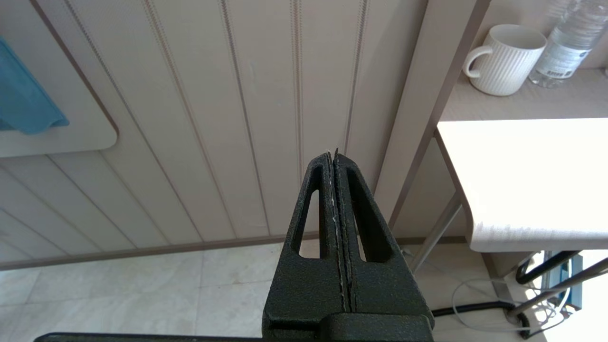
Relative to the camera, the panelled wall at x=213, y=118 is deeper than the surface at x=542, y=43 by 186 millimetres.
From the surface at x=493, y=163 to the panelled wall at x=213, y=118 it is 549 millimetres.
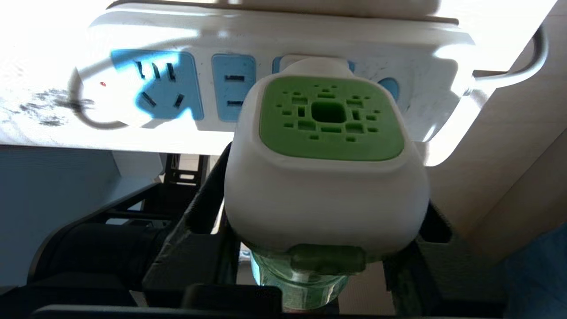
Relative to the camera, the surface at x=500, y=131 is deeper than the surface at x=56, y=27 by 1041 millimetres.
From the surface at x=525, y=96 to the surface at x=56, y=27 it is 1376 millimetres.
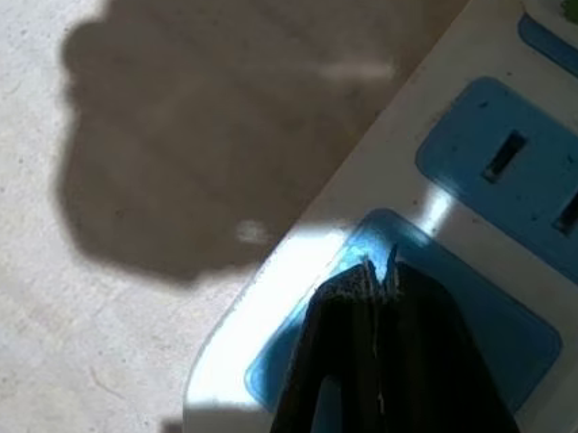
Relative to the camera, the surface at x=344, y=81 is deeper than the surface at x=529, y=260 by 39 millimetres.
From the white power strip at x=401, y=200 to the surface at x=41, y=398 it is 81 millimetres.
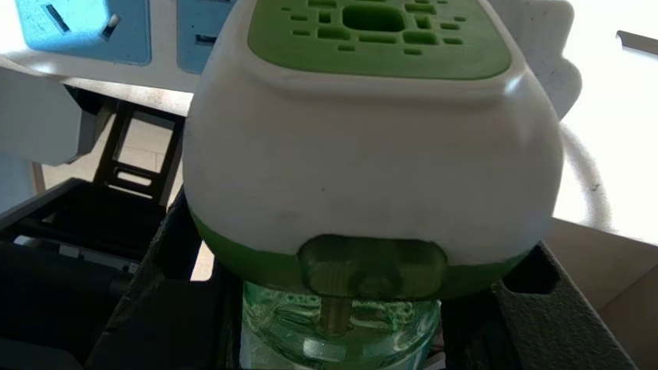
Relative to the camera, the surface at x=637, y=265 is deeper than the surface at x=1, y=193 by 537 millimetres.
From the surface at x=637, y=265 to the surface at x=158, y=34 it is 1717 millimetres.
